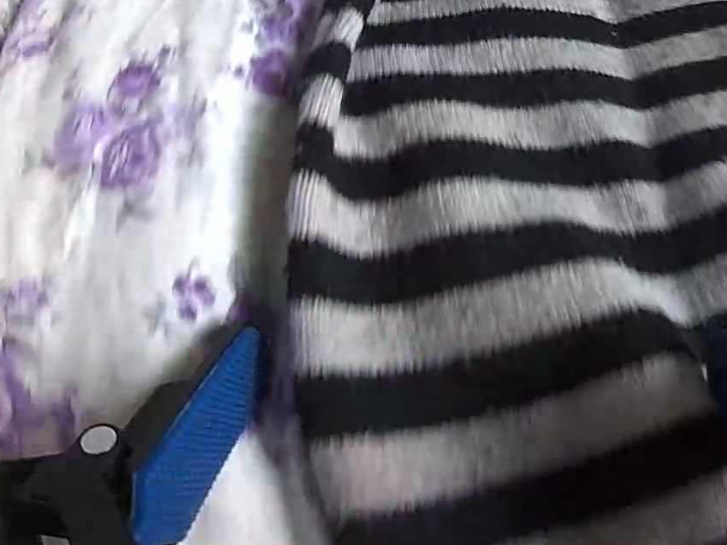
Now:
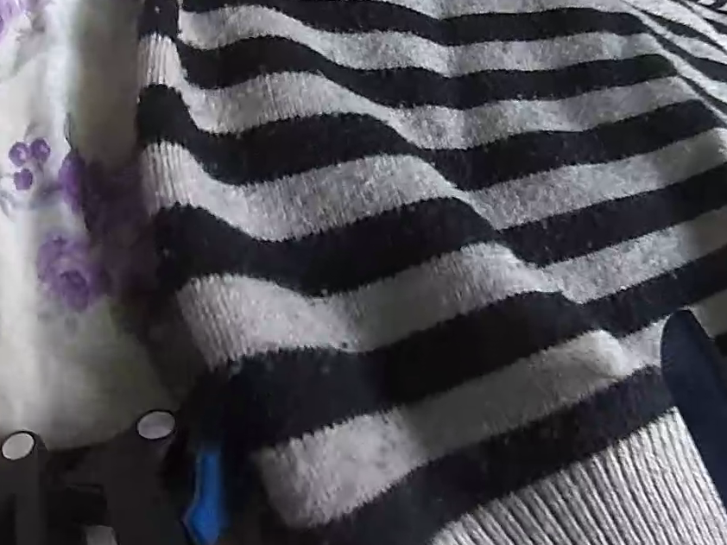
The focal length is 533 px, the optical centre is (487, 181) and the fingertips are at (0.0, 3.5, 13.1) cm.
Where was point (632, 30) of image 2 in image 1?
out of view
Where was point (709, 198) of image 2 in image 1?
out of view
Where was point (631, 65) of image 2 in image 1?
out of view
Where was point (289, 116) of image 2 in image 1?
[462, 224]
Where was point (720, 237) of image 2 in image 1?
out of view
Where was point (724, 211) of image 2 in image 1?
out of view
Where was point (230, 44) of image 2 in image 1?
[400, 150]
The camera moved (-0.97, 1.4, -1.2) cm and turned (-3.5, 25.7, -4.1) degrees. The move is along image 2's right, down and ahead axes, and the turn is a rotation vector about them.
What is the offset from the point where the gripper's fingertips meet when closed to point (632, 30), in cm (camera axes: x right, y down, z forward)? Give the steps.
In image 1: out of view, so can't triangulate
Depth by eye: about 21.3 cm
Right of the camera: about 6.1 cm
Down from the camera: about -6.4 cm
Offset = (right, down, depth) - fingertips = (6.1, -6.4, 21.3) - (0.0, 3.5, 13.1) = (6.1, -9.9, 8.2) cm
If I closed now, would that point be between the fingertips? no
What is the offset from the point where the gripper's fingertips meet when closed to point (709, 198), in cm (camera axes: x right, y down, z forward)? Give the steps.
In image 1: out of view, so can't triangulate
Depth by eye: about 17.7 cm
Right of the camera: about 7.9 cm
Down from the camera: about 0.6 cm
Offset = (right, down, depth) - fingertips = (7.9, 0.6, 17.7) - (0.0, 3.5, 13.1) = (7.9, -2.9, 4.6) cm
If I closed now, would that point be between the fingertips? no
